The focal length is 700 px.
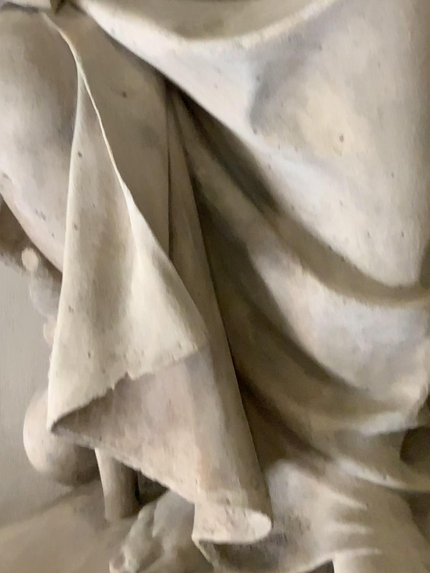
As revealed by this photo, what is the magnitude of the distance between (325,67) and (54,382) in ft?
2.04

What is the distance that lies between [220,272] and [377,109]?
0.42 metres

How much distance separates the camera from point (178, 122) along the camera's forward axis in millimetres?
1179

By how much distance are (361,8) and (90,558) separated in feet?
3.65

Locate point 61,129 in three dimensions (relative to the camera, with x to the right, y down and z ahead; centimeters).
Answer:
(-26, -27, 117)

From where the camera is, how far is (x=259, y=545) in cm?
132

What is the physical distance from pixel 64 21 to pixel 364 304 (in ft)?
2.30

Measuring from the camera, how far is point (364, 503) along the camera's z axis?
1.23m

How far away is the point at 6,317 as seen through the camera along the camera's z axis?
2291 mm

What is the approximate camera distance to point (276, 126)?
41.8 inches

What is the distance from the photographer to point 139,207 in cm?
108

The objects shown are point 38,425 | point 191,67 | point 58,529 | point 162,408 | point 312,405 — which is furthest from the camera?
point 38,425

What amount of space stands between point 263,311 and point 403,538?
46cm

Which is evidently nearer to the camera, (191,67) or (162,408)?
(191,67)

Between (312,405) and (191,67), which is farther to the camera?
(312,405)

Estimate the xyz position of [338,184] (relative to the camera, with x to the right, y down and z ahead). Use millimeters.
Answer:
(193, -160, 1078)

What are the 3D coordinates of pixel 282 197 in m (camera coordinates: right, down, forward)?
(0.11, -0.15, 1.16)

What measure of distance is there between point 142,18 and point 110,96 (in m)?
0.13

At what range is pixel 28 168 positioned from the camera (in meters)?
1.17

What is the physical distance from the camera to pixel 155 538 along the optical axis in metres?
1.34

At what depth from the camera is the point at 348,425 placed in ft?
4.07

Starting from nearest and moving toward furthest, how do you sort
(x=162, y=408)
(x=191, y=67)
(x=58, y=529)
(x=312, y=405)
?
1. (x=191, y=67)
2. (x=162, y=408)
3. (x=312, y=405)
4. (x=58, y=529)
